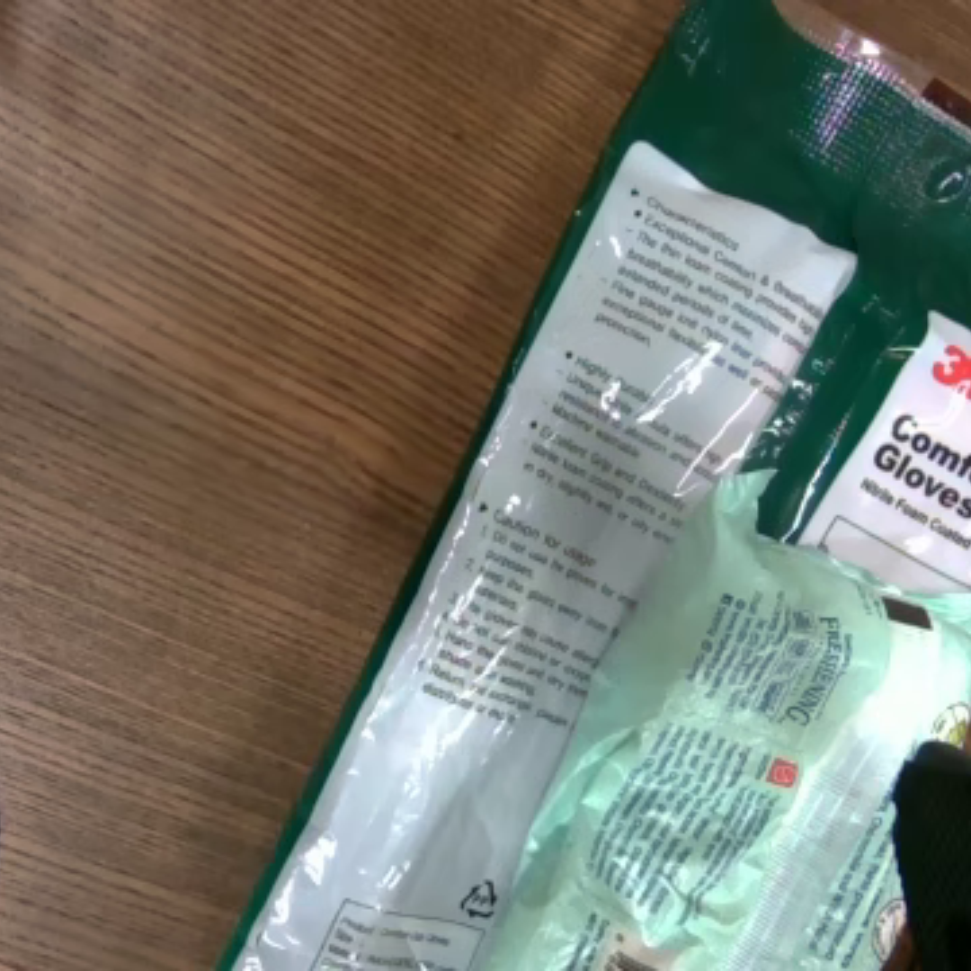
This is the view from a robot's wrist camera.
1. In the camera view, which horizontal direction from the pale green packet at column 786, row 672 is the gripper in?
Left.
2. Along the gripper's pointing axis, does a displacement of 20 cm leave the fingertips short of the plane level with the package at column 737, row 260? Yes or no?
No.
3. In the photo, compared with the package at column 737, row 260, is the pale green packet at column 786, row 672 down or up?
Down.
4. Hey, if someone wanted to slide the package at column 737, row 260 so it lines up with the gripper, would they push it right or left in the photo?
Left.
